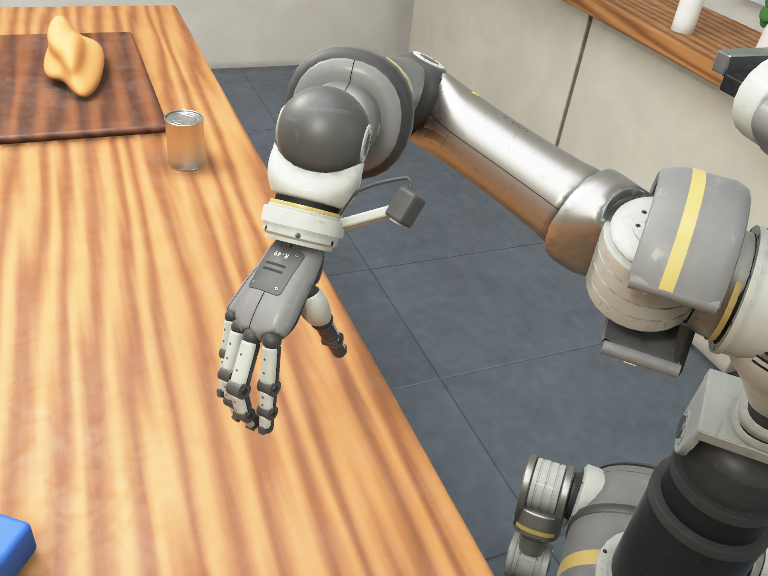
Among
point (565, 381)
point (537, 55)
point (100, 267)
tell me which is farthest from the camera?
point (537, 55)

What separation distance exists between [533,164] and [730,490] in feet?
1.570

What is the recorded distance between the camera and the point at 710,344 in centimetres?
71.4

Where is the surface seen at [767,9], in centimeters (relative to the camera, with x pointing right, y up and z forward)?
(109.1, 79.2, 207.8)

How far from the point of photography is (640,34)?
2.358m

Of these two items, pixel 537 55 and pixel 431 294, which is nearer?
pixel 431 294

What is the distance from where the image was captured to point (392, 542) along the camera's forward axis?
0.756 metres

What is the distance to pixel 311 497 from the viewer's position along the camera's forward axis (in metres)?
0.790

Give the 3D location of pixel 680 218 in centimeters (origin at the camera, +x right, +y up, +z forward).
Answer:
(25.3, 5.9, 62.4)

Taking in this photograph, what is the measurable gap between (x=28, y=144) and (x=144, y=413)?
0.735 metres

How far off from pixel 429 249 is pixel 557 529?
1631mm

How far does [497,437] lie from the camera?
2097mm

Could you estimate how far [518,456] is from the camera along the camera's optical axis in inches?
80.64

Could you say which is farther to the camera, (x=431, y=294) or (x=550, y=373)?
(x=431, y=294)

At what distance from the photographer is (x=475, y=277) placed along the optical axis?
2.722 meters

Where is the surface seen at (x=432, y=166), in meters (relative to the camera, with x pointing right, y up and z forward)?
(0.226, 0.566, 3.402)

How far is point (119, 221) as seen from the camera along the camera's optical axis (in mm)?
1173

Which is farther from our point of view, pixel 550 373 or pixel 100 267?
pixel 550 373

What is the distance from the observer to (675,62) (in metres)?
2.246

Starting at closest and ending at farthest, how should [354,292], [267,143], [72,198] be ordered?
[72,198] → [354,292] → [267,143]

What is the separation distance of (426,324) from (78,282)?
155.0cm

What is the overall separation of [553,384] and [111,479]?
173.0 centimetres

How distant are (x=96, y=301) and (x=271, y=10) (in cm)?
336.9
